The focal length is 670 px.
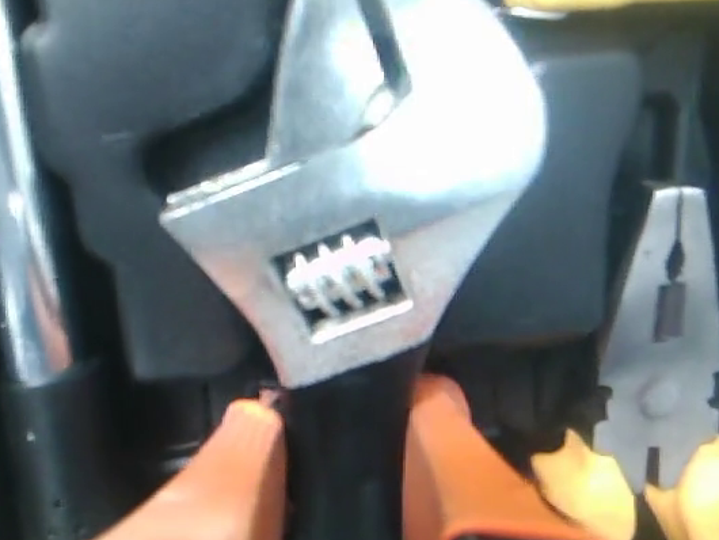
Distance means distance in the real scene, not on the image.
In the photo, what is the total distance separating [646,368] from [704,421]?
0.74 inches

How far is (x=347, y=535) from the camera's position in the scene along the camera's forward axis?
11.7 centimetres

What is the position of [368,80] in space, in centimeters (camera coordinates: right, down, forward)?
(0.1, -2.5, 8.7)

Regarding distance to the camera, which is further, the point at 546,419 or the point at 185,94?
the point at 546,419

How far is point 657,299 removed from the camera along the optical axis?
0.125m

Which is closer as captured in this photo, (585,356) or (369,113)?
(369,113)

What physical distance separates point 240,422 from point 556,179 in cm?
6.0

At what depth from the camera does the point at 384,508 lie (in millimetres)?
116

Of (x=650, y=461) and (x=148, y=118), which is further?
(x=650, y=461)

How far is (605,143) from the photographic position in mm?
103

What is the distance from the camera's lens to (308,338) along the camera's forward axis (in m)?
0.100

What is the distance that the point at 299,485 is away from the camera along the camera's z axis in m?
0.114

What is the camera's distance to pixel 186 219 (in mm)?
92

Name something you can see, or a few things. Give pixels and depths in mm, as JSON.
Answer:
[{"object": "yellow-handled pliers", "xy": [665, 346], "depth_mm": 129}, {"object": "wrench", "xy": [352, 224], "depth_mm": 93}]

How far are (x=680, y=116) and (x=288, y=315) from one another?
0.073 m

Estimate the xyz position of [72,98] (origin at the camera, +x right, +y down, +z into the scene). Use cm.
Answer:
(-3.8, -2.3, 8.8)

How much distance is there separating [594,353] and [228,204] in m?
0.077

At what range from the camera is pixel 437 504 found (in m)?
0.088
